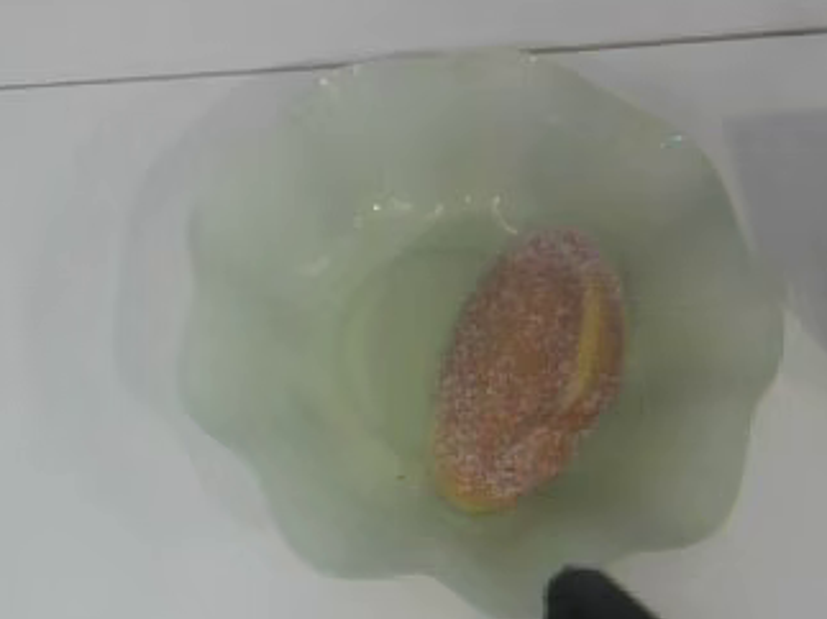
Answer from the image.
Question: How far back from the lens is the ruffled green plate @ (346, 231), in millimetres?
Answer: 519

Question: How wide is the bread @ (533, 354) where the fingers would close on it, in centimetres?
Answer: 6.0

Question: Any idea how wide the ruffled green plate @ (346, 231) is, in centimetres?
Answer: 21.2

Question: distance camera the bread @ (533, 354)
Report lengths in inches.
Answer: 17.5

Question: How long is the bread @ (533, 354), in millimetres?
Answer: 110

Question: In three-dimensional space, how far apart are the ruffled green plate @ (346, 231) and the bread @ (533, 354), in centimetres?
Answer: 10.7

